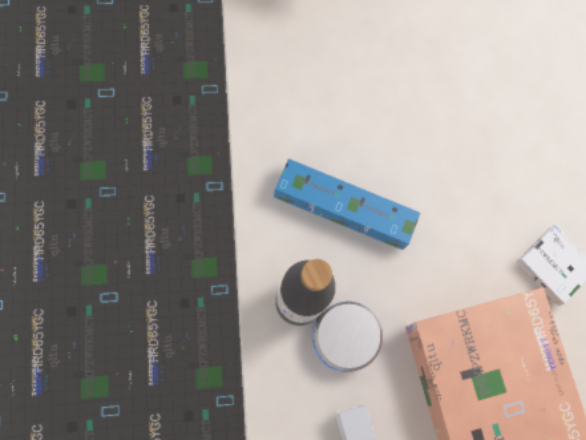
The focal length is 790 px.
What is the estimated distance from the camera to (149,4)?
5.783 ft

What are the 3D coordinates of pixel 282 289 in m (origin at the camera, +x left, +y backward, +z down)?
(0.011, -0.870, 0.075)

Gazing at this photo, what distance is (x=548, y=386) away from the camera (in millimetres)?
946

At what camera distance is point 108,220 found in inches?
64.98

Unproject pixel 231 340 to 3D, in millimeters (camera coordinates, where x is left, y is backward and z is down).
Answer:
(122, -1614, 243)

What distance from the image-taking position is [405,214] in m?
1.002

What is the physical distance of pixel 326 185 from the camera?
3.290ft

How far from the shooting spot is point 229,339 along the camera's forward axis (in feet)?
5.296

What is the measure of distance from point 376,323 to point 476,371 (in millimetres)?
132

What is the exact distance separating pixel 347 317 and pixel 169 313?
720 millimetres

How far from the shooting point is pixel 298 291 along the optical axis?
83.8 centimetres

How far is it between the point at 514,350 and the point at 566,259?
0.155 m

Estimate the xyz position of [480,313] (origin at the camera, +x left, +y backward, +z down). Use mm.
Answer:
(-229, -959, 114)

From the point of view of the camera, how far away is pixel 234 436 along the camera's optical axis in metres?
1.574

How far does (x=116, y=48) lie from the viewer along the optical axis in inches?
68.27
